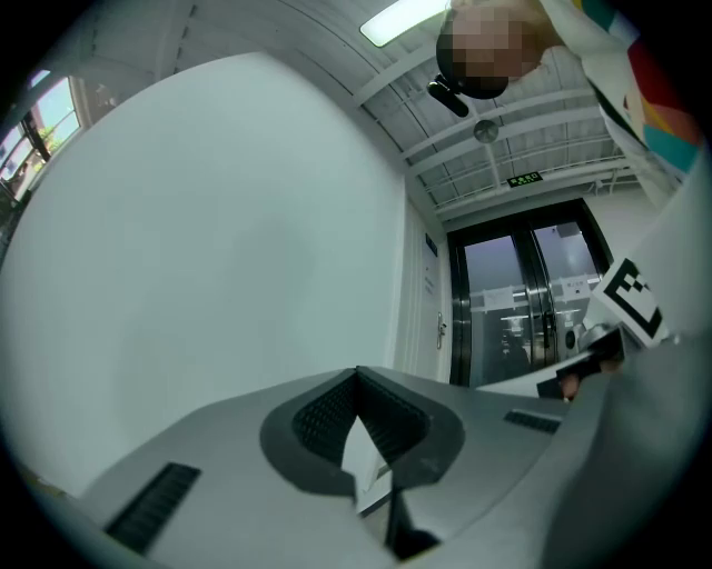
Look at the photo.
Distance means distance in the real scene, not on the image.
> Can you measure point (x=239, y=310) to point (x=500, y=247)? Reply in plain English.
Measured point to point, point (x=239, y=310) and point (x=500, y=247) are 2.557 m apart.
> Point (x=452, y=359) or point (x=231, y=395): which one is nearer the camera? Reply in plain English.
In this photo, of point (x=452, y=359) and point (x=231, y=395), the one closer to the camera is point (x=231, y=395).
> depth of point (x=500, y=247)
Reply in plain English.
Point (x=500, y=247) has a depth from the camera of 1.708 m.
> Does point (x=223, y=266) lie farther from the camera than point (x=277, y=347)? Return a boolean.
False
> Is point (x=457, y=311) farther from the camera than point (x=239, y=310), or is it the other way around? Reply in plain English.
Comparing point (x=457, y=311) with point (x=239, y=310), the object at greater depth is point (x=457, y=311).
